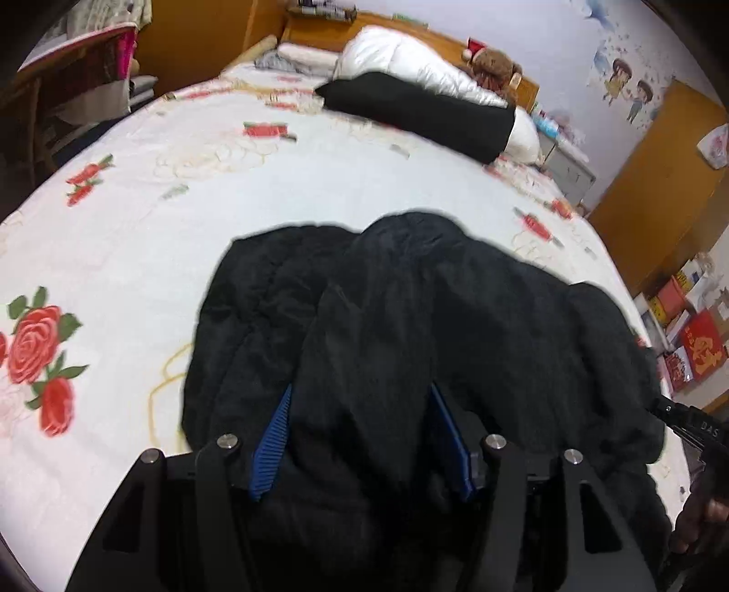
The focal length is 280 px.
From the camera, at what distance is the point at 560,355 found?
0.12 m

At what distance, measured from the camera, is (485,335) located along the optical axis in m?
0.12

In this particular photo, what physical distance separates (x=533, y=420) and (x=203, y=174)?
415 millimetres

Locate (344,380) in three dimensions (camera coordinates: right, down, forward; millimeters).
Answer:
(-6, 25, 103)

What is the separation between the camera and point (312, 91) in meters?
0.71

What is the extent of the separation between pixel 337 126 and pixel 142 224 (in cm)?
45.8

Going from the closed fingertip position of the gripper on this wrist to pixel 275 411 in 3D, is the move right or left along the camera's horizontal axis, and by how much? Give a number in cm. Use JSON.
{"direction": "left", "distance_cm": 2.8}

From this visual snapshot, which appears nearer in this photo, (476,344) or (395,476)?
(395,476)

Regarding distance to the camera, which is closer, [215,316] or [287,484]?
[287,484]

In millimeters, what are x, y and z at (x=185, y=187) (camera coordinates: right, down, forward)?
(-215, -154, 271)

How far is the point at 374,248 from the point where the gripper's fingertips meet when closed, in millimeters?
70

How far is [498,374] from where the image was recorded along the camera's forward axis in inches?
4.42

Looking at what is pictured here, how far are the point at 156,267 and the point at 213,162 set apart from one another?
21.3cm

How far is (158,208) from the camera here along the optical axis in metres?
0.24

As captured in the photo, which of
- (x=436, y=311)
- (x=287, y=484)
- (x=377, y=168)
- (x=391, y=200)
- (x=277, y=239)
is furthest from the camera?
(x=377, y=168)

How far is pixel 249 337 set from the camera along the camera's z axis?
123 millimetres

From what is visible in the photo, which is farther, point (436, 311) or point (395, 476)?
point (436, 311)

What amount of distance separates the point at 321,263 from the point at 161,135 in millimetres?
515

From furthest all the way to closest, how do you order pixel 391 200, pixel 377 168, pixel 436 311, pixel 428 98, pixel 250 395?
pixel 428 98
pixel 377 168
pixel 391 200
pixel 436 311
pixel 250 395

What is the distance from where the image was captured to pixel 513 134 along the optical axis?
0.79 m

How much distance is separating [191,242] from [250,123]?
381 mm

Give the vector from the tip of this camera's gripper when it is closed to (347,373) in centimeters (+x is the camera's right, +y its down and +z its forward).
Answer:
(-0.4, -1.2, -2.6)

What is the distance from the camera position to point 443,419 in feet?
0.29

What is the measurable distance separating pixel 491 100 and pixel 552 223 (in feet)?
1.91

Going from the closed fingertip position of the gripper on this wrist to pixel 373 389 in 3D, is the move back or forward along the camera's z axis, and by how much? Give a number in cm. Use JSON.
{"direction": "back", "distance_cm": 2.8}

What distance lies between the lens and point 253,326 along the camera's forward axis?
128mm

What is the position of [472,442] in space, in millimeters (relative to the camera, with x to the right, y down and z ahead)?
(33, 38, 72)
